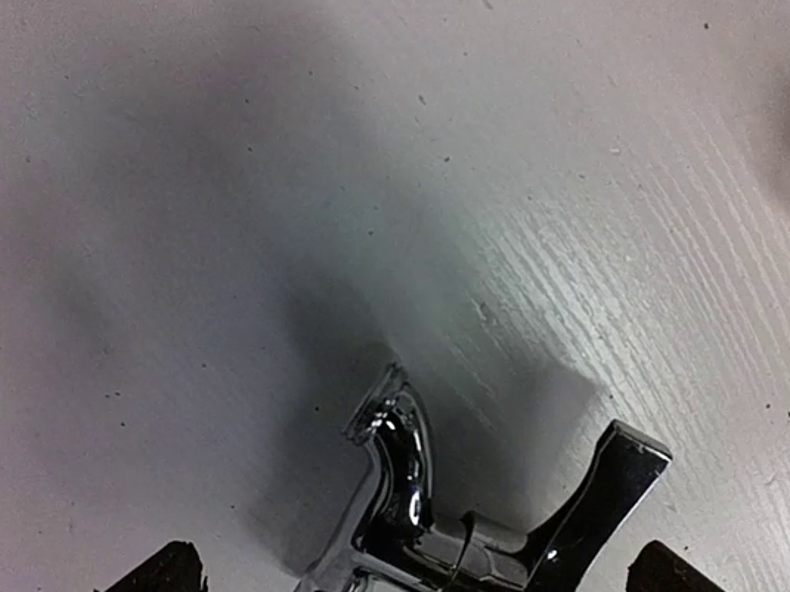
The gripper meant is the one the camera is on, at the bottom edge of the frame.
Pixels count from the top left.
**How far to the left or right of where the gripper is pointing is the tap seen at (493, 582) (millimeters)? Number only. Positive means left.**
-16

